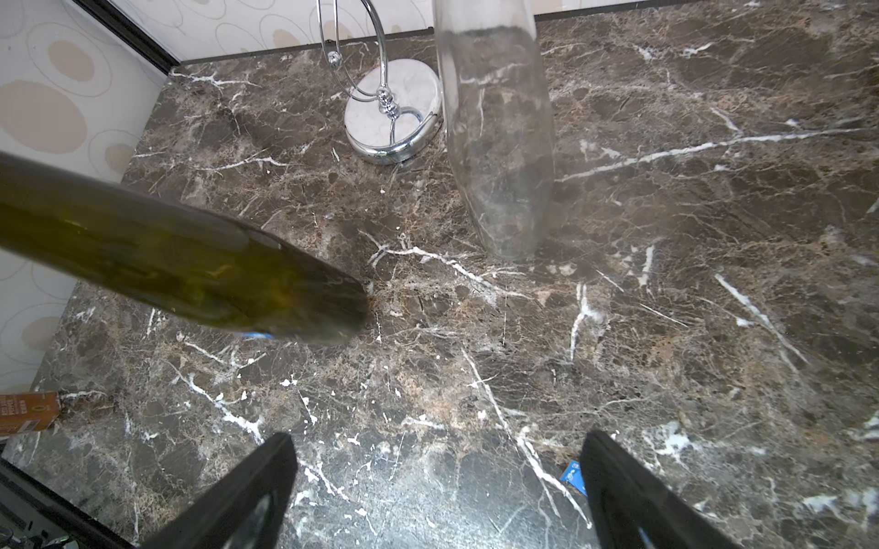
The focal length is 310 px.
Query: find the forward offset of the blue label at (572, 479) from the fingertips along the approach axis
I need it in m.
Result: Approximately 0.103m.
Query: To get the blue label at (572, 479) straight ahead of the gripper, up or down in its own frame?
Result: Down.
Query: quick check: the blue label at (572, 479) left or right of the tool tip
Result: Right.
